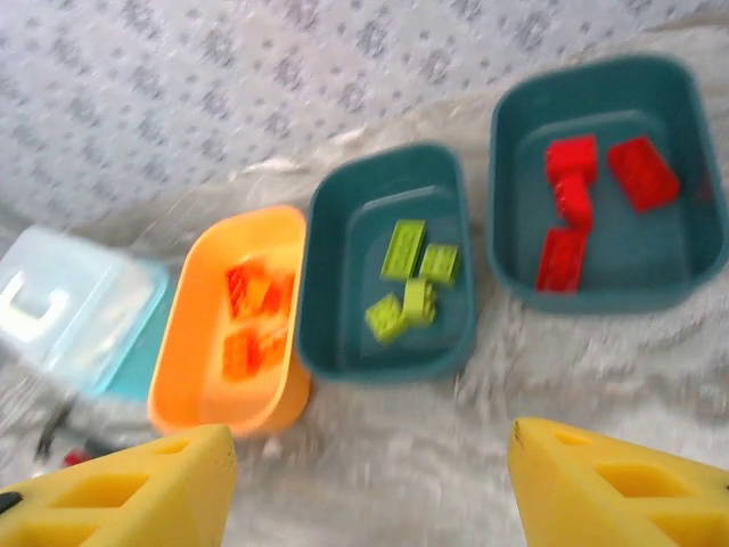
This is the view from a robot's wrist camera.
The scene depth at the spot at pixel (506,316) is 40 cm.
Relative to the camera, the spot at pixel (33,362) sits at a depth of 45 cm.
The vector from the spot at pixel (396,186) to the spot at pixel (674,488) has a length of 46 cm.
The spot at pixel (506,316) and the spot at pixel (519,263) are 5 cm apart.
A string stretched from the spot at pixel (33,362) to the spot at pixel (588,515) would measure 54 cm.
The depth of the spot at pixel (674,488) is 6 cm.
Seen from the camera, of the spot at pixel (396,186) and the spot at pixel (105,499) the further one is the spot at pixel (396,186).
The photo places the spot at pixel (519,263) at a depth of 41 cm.
